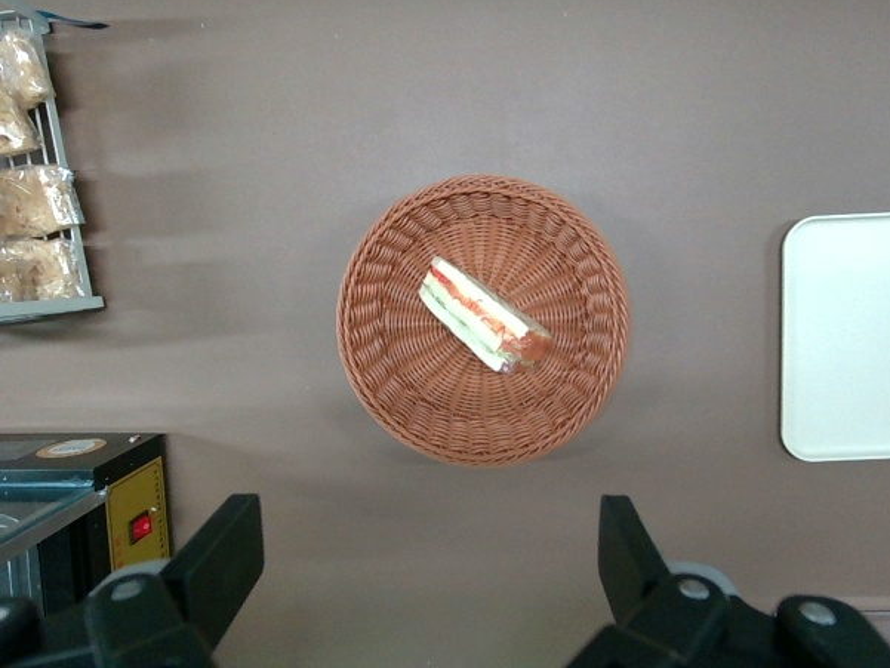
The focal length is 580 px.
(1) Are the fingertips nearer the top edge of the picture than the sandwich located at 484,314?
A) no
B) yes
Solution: A)
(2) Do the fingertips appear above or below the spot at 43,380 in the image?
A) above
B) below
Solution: B)
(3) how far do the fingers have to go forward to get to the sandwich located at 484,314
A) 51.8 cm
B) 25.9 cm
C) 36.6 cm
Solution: C)
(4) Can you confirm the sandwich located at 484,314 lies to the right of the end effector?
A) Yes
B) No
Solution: A)
